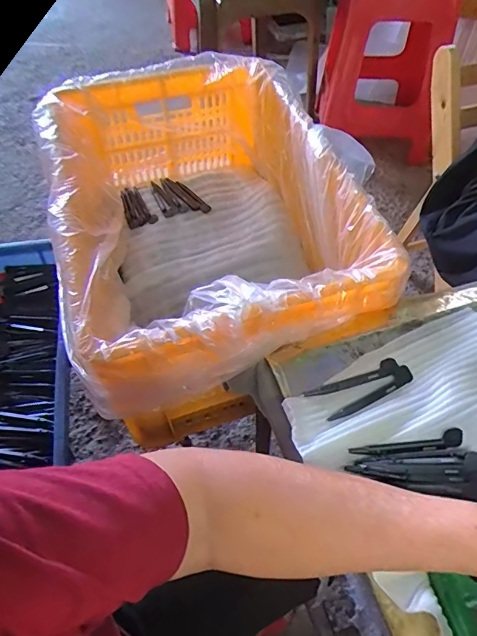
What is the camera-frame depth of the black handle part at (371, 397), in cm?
42.2
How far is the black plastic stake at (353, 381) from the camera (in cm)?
43.3
